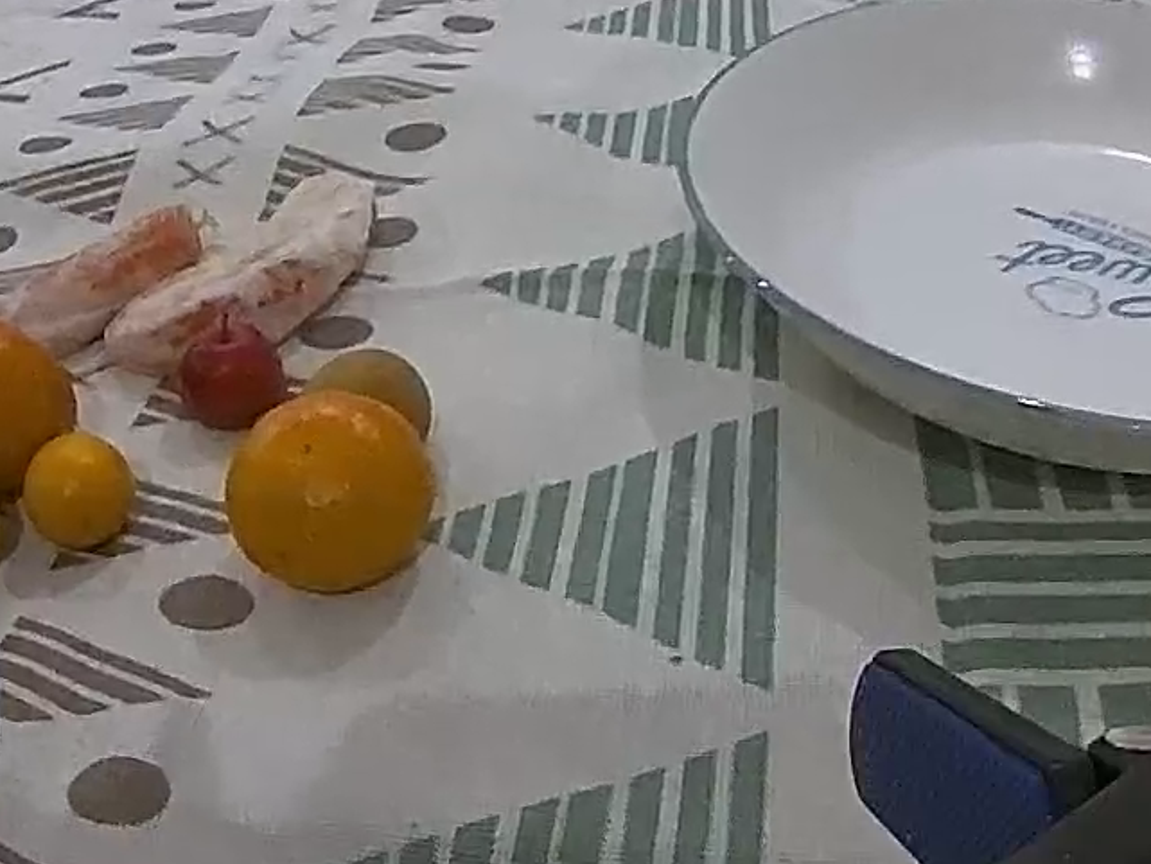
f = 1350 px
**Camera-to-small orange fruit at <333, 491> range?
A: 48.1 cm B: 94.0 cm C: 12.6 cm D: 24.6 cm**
D

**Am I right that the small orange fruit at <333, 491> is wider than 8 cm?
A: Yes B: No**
B

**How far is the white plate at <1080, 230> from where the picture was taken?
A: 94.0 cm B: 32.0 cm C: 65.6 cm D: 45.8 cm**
B

